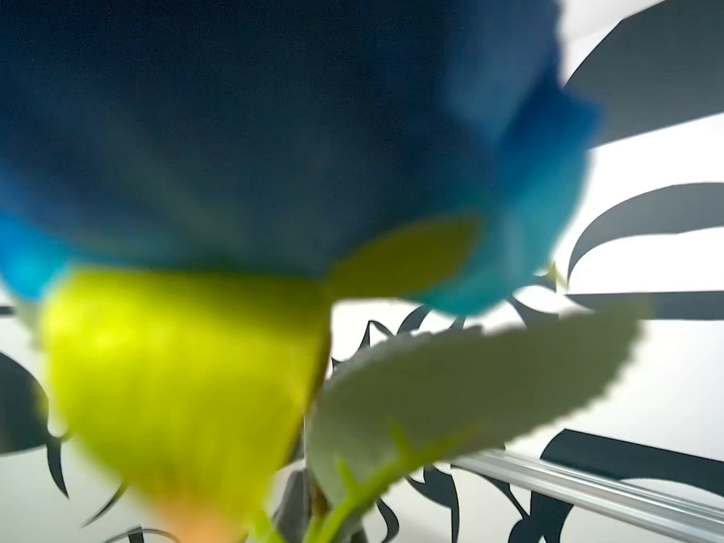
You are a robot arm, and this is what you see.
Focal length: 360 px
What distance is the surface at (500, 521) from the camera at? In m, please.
about 0.541 metres
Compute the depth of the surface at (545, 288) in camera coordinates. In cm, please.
about 51.0 centimetres
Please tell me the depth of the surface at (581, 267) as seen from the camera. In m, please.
about 0.483 metres
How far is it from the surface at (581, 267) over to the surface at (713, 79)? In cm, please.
about 21.7 centimetres
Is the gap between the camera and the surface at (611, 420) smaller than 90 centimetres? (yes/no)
yes
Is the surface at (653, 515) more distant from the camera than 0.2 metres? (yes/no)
yes
